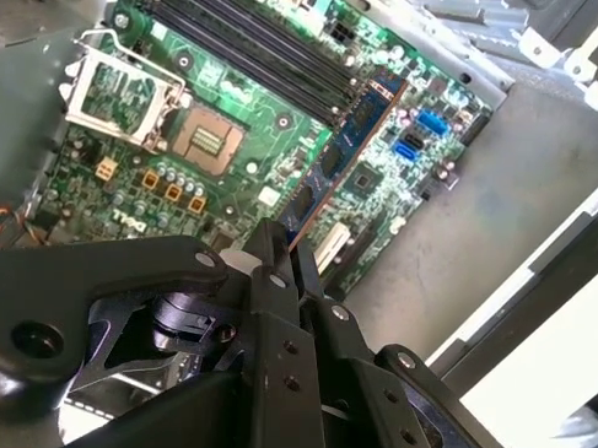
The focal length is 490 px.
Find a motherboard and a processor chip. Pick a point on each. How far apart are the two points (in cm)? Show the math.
Motherboard: at (233, 101), depth ≈ 32.2 cm
Processor chip: at (209, 140), depth ≈ 33.5 cm
Offset across the image ≈ 2.9 cm
Depth offset = 33.5 − 32.2 = 1.3 cm
Total distance = √(offset across the image² + depth offset²) = √(2.9² + 1.3²) = 3.2 cm
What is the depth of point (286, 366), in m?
0.086
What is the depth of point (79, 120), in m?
0.304
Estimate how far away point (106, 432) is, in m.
0.066
